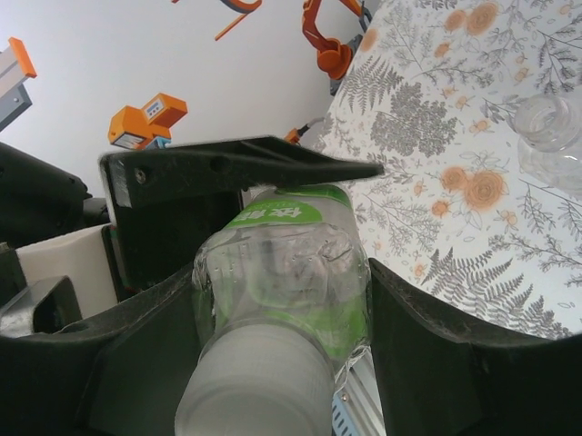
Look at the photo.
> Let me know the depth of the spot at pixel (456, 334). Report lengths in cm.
about 7.0 centimeters
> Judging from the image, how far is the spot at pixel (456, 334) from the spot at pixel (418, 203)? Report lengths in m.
about 0.421 meters
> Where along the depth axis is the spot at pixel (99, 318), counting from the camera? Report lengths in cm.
about 8.3 centimeters
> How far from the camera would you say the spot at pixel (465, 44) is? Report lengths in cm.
about 45.4 centimeters
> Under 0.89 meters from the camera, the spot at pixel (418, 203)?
yep
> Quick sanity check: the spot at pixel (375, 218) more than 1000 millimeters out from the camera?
nope
